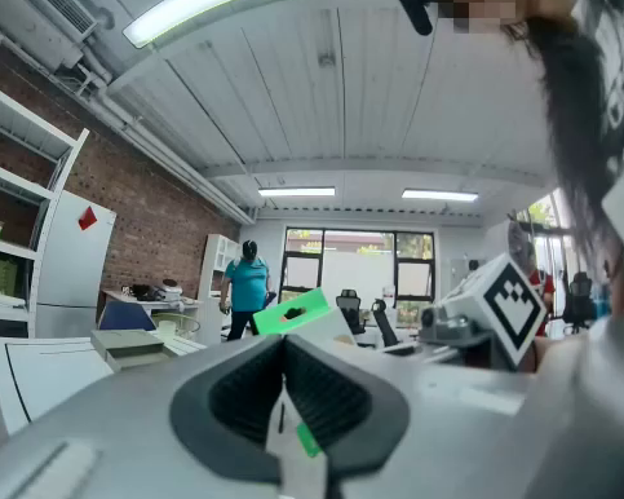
Query: From the camera, how far is the spot at pixel (153,124)? (in metres) A rough figure will do. Reply in plain English.
Result: I'd estimate 1.8 m.
Query: Need depth of the spot at pixel (286,181) from the camera. (in metres) A rough figure will do. Reply in plain English.
Result: 3.4 m.
Query: Now determine: the spot at pixel (131,259) or the spot at pixel (297,182), which is farther from the camera? Reply in plain English.
Result: the spot at pixel (297,182)
Query: the camera and the spot at pixel (199,122) less than 4 m apart?
Result: Yes
Query: I need to know which is nearer the camera, the spot at pixel (153,260) or the spot at pixel (125,144). Reply in plain English.
Result: Looks like the spot at pixel (125,144).
Query: dist the spot at pixel (199,122) to the spot at pixel (153,260)? (in metres) A rough figure will do. Reply in plain English.
Result: Roughly 2.0 m in a straight line.
